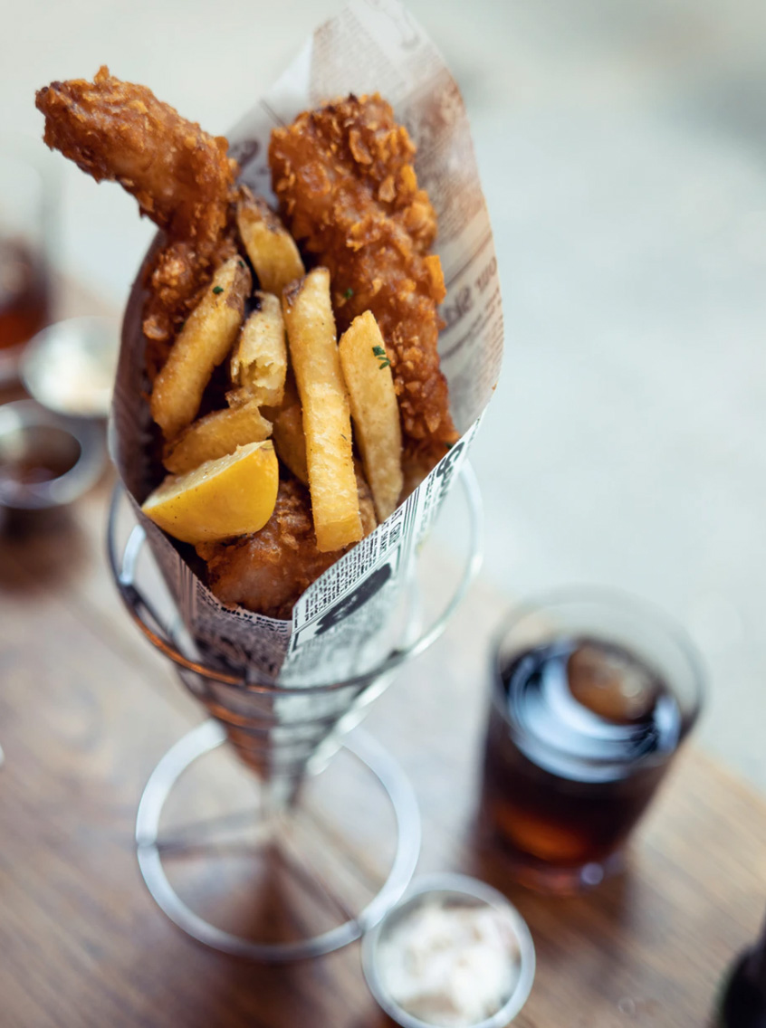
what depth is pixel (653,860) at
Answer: ~23.7in
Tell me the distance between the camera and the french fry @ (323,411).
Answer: ~18.3in
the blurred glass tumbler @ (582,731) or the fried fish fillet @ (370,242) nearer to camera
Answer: the fried fish fillet
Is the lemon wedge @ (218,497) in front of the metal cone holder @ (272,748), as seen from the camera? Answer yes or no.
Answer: yes
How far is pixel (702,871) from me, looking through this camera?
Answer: ~23.6in
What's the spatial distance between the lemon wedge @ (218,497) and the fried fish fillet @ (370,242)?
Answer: ~4.0in
